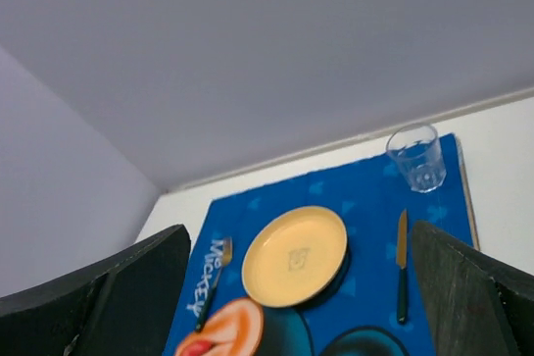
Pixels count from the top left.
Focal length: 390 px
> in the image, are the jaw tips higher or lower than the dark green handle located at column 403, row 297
higher
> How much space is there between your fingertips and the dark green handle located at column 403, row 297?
0.425 m
